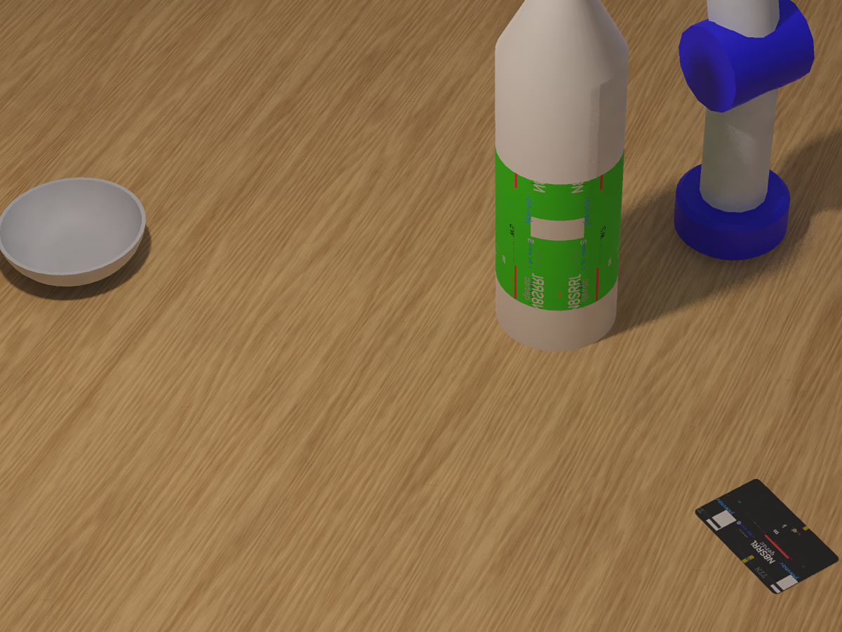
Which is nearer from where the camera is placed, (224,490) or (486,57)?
(224,490)

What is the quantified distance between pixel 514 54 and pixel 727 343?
0.949ft

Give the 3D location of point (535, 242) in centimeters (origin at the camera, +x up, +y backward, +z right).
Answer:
(5.0, -151.1, 7.8)

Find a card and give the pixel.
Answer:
(766,536)

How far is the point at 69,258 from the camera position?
5.436 feet

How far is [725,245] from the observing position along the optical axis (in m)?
1.629

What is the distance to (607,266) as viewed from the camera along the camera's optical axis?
1.541m

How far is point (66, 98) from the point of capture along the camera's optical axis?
1808 millimetres

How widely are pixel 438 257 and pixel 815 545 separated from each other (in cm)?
38.0

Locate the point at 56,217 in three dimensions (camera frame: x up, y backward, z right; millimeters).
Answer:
(75, -1681, -278)

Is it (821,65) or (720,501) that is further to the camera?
(821,65)

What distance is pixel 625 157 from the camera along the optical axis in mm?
1734

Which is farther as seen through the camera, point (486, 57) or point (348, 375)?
point (486, 57)

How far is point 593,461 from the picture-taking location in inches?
58.97

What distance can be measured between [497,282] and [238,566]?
0.291 metres

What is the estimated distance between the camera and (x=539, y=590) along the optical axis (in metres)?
1.416

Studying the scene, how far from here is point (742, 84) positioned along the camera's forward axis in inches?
60.12

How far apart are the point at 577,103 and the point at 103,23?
0.602 meters
